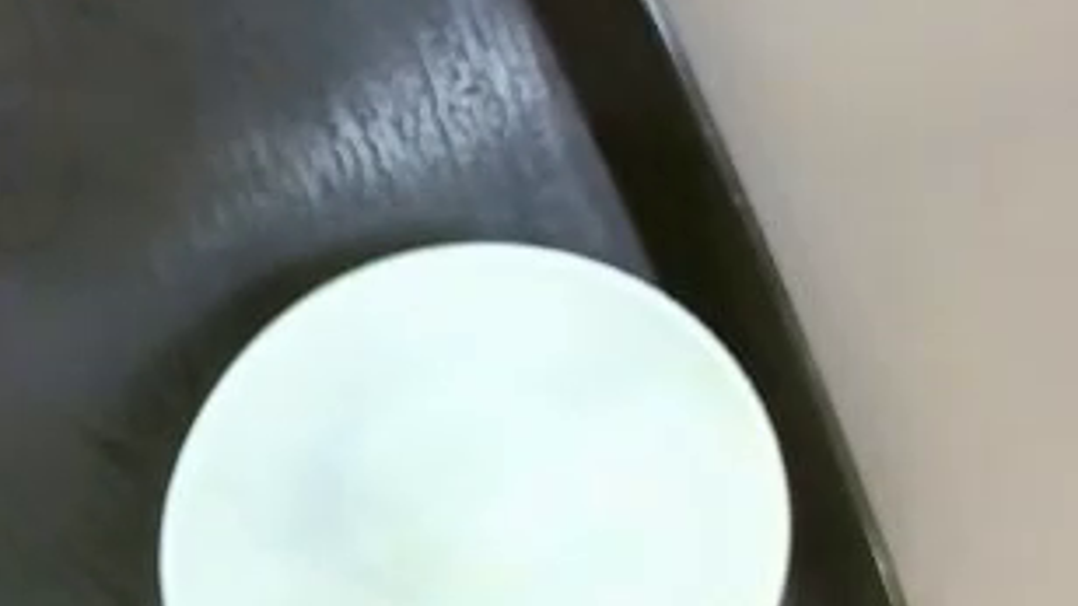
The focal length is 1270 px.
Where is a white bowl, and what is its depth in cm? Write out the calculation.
Pixel: (477, 523)
Opposite edges: (162, 544), (789, 544)
Size in the image = 789 - 162 = 627 px
Physical size ≈ 11.0 cm
Depth = focal length · physical size / size in the image = 1270 · 11.0 / 627 = 22.3 cm
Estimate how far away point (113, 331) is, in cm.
25.8
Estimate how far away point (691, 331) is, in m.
0.21
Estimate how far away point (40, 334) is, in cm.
25.7
